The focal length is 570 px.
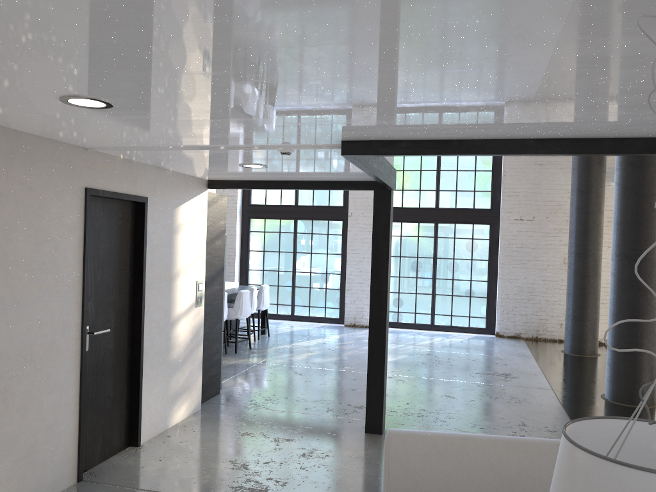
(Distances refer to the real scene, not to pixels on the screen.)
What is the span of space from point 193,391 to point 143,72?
4032mm

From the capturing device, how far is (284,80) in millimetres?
2076

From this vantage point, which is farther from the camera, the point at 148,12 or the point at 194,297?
the point at 194,297

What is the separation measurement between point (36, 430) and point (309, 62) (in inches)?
116

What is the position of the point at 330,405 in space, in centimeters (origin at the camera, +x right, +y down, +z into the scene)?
(3, 158, 597)

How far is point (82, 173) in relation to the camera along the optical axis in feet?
12.5

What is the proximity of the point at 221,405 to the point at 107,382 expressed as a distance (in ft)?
5.76

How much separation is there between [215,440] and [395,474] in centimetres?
256

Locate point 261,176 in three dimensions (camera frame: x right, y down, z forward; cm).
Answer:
(-60, -71, 515)

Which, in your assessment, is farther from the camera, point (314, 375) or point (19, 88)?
point (314, 375)

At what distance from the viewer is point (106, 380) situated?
4254mm

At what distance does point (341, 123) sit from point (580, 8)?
1.52 metres

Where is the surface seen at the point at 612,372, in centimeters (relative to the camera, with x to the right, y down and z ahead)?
(327, 136, 654)

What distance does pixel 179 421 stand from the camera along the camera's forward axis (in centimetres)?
526

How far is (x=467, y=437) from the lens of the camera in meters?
2.76

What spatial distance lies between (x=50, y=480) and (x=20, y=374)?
2.60 feet

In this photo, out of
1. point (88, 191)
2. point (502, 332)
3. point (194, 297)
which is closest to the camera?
point (88, 191)

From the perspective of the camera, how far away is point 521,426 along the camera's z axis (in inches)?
215

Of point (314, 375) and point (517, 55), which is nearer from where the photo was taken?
point (517, 55)

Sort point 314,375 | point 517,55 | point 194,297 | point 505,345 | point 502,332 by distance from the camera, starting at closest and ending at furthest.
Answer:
point 517,55, point 194,297, point 314,375, point 505,345, point 502,332

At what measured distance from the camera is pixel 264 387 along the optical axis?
6.59 meters

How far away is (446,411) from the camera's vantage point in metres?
5.89

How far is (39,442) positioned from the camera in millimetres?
3530
